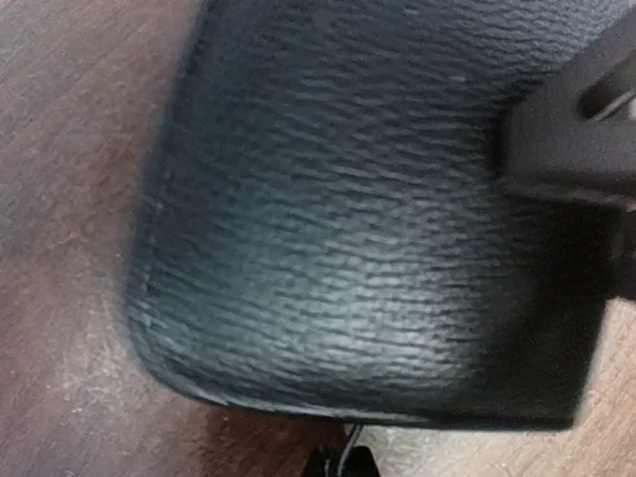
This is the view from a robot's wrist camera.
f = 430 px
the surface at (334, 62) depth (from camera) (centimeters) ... 9.6
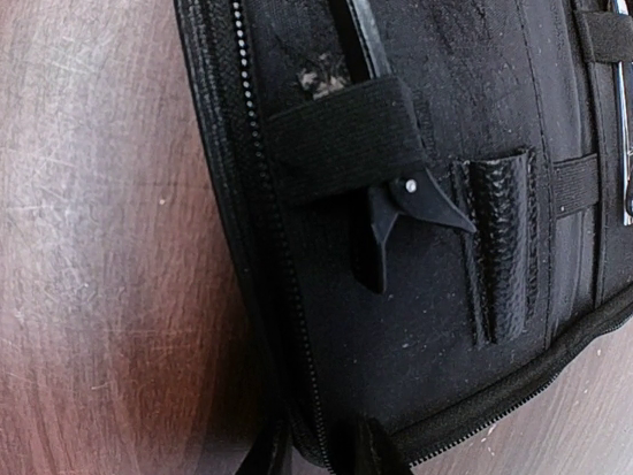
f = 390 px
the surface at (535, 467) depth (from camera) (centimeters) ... 15.3
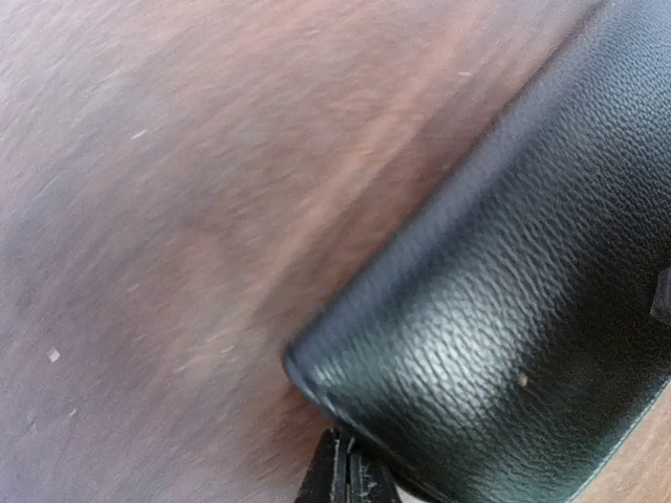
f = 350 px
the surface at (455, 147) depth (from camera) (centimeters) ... 10.1
